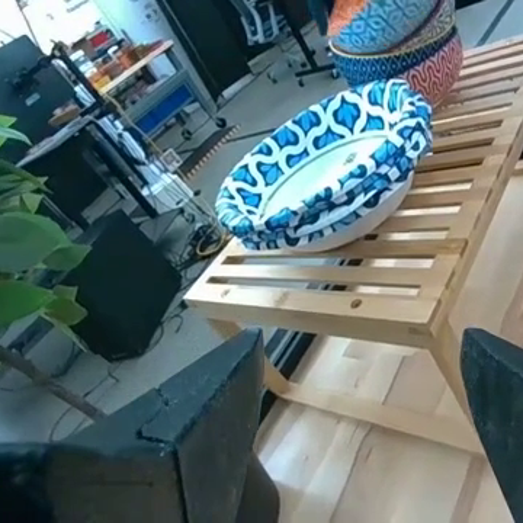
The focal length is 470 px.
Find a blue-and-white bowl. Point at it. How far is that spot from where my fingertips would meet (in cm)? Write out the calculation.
Where the fingertips would meet: at (364, 348), depth ≈ 11.0 cm
Blue-and-white bowl: at (285, 209), depth ≈ 31.1 cm
Ahead = object depth - fingertip depth = 31.1 - 11.0 = 20.1 cm
Right of the fingertips ≈ -3.3 cm
Down from the fingertips ≈ -5.6 cm
Straight-line distance = sqrt(ahead^2 + right^2 + down^2) = sqrt(20.1^2 + (-3.3)^2 + (-5.6)^2) = 21.1 cm
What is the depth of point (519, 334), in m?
0.434
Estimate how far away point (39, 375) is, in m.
0.313
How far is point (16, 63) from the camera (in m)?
2.794
